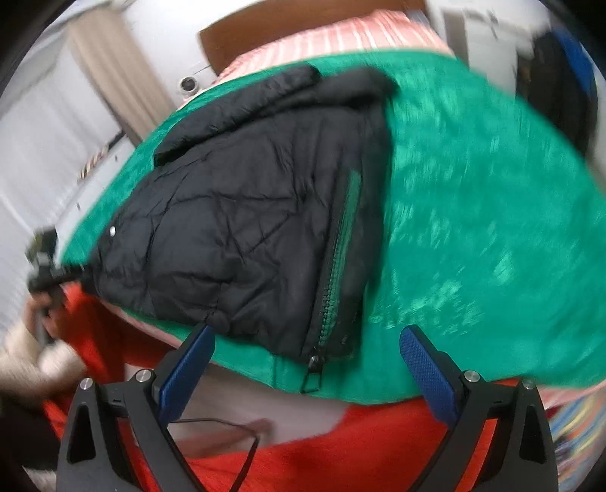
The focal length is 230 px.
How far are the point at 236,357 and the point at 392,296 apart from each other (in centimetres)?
14.2

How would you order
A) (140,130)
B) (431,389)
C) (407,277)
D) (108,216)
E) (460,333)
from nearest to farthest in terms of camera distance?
(431,389)
(460,333)
(407,277)
(108,216)
(140,130)

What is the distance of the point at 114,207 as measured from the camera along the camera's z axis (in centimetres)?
49.3

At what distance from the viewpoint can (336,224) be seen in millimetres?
165

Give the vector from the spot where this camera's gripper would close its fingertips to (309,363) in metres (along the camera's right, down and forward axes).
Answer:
(0.003, 0.037, 0.020)

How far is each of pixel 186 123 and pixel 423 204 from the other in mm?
459

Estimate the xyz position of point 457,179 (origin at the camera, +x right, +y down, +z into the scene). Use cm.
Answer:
(16.5, -8.3, 20.1)

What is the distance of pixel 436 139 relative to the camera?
246 millimetres

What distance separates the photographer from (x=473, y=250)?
0.519 feet

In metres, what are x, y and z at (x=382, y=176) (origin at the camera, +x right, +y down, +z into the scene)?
(0.081, -0.083, 0.221)

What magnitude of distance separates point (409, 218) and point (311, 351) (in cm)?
14.1

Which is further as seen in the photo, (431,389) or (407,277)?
(407,277)

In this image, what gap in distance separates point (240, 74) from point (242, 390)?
1648mm

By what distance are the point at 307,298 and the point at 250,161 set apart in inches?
6.60

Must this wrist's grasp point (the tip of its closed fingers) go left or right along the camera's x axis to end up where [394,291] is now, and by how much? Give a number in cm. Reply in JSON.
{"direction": "right", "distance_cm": 6.8}

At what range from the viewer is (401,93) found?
1.135 ft

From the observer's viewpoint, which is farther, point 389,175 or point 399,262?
point 389,175

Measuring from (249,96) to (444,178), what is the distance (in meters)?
0.349

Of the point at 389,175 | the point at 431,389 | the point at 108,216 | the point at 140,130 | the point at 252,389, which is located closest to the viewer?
the point at 431,389

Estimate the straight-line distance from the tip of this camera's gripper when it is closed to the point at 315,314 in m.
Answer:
0.025

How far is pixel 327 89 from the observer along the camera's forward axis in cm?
30.6

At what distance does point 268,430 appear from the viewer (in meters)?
0.581

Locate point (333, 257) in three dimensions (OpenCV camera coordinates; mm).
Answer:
(21, 1, 159)

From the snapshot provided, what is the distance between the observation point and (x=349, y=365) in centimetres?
16.3

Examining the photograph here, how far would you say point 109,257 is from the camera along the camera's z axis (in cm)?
28.1

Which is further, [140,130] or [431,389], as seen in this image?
[140,130]

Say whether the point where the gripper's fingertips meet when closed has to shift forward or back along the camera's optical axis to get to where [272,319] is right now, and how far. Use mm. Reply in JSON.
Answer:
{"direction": "forward", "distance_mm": 35}
